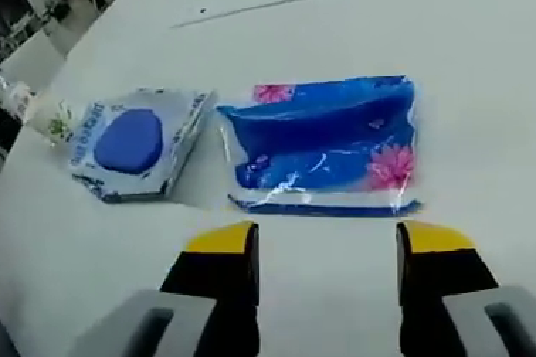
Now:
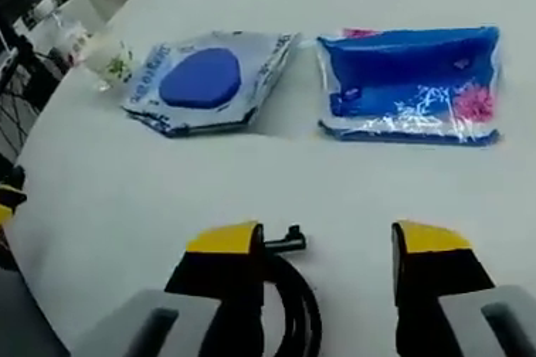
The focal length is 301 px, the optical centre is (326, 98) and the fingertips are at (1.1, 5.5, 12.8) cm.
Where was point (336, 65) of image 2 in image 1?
[241, 135]
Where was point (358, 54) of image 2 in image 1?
[261, 123]
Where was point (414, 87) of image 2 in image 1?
[327, 152]
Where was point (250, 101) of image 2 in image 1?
[165, 171]
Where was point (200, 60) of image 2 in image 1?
[127, 121]
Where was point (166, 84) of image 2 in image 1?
[100, 146]
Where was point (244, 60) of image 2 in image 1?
[166, 121]
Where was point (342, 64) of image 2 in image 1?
[247, 134]
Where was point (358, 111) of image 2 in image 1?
[267, 181]
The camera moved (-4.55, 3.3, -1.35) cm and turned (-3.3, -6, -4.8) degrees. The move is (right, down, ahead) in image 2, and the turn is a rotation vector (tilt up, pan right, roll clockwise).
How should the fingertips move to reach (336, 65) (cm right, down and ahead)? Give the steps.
Match in image 1: (241, 135)
Lens distortion: small
With the camera's turn undone = (241, 135) rotated by (3.3, 6, 4.8) degrees = (272, 111)
Shift in x = 272 − 336 = -64 px
Pixels from centre = 272 − 326 = -54 px
Depth = (focal length × move right − pixels from centre × move ahead) ÷ shift = (301 × (-4.55) − (-54) × (-1.35)) ÷ (-64) = (-1369.55 − 72.9) ÷ (-64) = -1442.45 ÷ (-64) = 22.5 cm
Right of the camera = (x − centre x) × depth ÷ focal length = (336 − 326) × 22.5 ÷ 301 = 0.7 cm
Down from the camera = (y − centre y) × depth ÷ focal length = (65 − 98) × 22.5 ÷ 301 = -2.5 cm
Offset = (right, down, depth) − fingertips = (0.7, -2.5, 22.5) − (1.1, 5.5, 12.8) = (-0.4, -8.0, 9.7) cm
Between the fingers? no
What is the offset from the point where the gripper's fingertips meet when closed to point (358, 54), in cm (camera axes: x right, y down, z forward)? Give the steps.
Match in image 1: (261, 123)
Lens distortion: small
With the camera's turn undone = (261, 123) rotated by (3.3, 6, 4.8) degrees = (292, 101)
Shift in x = 292 − 358 = -66 px
Pixels from centre = 292 − 326 = -34 px
Depth = (focal length × move right − pixels from centre × move ahead) ÷ shift = (301 × (-4.55) − (-34) × (-1.35)) ÷ (-66) = (-1369.55 − 45.9) ÷ (-66) = -1415.45 ÷ (-66) = 21.4 cm
Right of the camera = (x − centre x) × depth ÷ focal length = (358 − 326) × 21.4 ÷ 301 = 2.3 cm
Down from the camera = (y − centre y) × depth ÷ focal length = (54 − 98) × 21.4 ÷ 301 = -3.1 cm
Offset = (right, down, depth) − fingertips = (2.3, -3.1, 21.4) − (1.1, 5.5, 12.8) = (1.2, -8.6, 8.6) cm
Between the fingers? no
